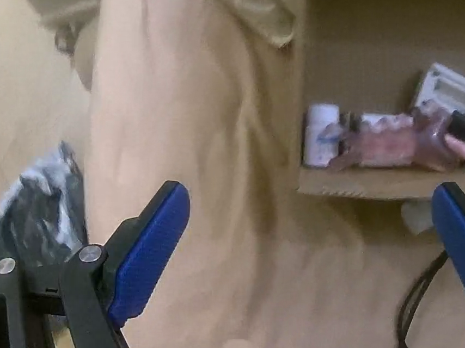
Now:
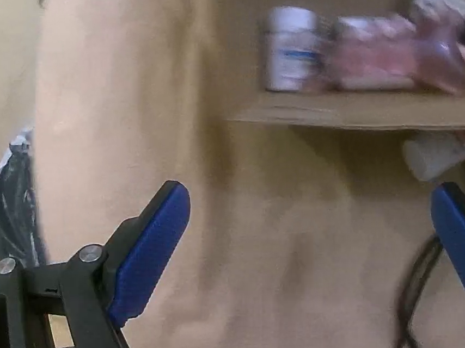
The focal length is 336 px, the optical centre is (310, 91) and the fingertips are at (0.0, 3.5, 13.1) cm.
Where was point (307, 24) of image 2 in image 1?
[336, 119]
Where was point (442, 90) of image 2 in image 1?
[432, 169]
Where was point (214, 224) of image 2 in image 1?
[261, 264]
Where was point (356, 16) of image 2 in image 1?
[371, 113]
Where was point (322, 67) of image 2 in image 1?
[345, 151]
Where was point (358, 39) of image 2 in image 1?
[372, 132]
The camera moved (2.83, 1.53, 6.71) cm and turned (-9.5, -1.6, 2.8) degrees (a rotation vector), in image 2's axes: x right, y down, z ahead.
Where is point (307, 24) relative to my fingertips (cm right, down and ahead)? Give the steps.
Match in image 1: (336, 119)
Lens distortion: small
Corrected for the turn = (336, 119) rotated by (9.5, 1.6, -2.8) degrees = (345, 62)
Parallax in x = 345 - 307 = 38 px
Pixels from centre = 345 - 310 = 35 px
Depth = (focal length * move right - pixels from centre * move ahead) / parallax = (336 * 2.83 - 35 * 6.71) / 38 = (950.88 - 234.85) / 38 = 716.03 / 38 = 18.8 cm
Right of the camera = (x - centre x) * depth / focal length = (307 - 310) * 18.8 / 336 = -0.2 cm
Down from the camera = (y - centre y) * depth / focal length = (24 - 91) * 18.8 / 336 = -3.7 cm
From the fingertips = (right, down, depth) - fingertips = (-0.2, -3.7, 18.8) - (0.0, 3.5, 13.1) = (-0.2, -7.2, 5.7) cm
Is that point where the fingertips would close? no
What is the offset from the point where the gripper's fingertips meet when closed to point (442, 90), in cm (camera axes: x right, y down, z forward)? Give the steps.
Match in image 1: (432, 169)
Lens distortion: too large to triangulate
Depth by eye ~ 17.7 cm
Right of the camera ~ 7.4 cm
Down from the camera ~ 0.0 cm
From the fingertips = (right, down, depth) - fingertips = (7.4, 0.0, 17.7) - (0.0, 3.5, 13.1) = (7.4, -3.5, 4.6) cm
Is that point where the fingertips would close? no
